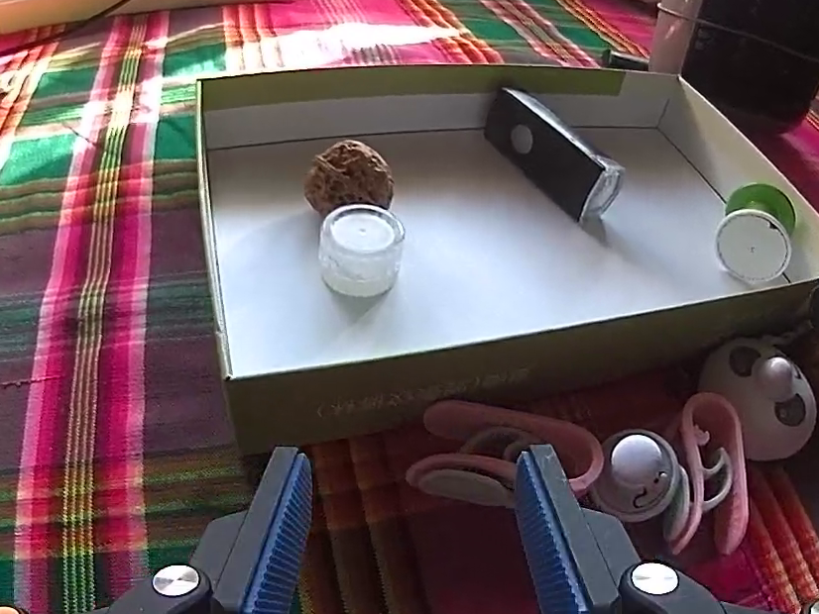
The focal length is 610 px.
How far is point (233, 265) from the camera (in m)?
0.200
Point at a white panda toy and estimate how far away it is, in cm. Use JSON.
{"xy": [765, 387], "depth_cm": 17.0}
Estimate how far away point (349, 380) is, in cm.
14.4
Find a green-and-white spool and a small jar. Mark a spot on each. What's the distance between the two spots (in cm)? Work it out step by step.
Green-and-white spool: pixel (760, 218), depth ≈ 21.2 cm
Small jar: pixel (363, 240), depth ≈ 19.2 cm
Gap across the image ≈ 15.4 cm
Depth gap = 21.2 - 19.2 = 2.0 cm
Straight-line distance = sqrt(gap across the image^2 + depth gap^2) = sqrt(15.4^2 + 2.0^2) = 15.5 cm
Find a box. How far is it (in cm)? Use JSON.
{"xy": [512, 298], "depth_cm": 20.8}
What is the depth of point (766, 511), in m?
0.163
